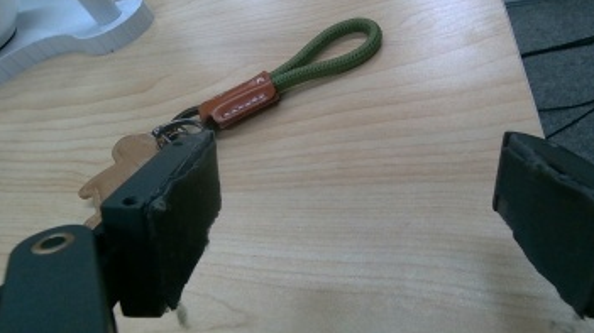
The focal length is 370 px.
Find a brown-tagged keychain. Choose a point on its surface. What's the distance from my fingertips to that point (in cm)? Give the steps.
Where the fingertips would meet: at (356, 153), depth: about 11.2 cm
Brown-tagged keychain: at (258, 93), depth: about 17.7 cm
Forward = object depth - fingertip depth = 17.7 - 11.2 = 6.5 cm
Right of the fingertips: about -4.2 cm
Down from the fingertips: about -2.5 cm
Distance = sqrt(forward^2 + right^2 + down^2) = sqrt(6.5^2 + (-4.2)^2 + (-2.5)^2) = 8.1 cm
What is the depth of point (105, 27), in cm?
27.2
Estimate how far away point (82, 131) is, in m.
0.217
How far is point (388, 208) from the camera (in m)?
0.133
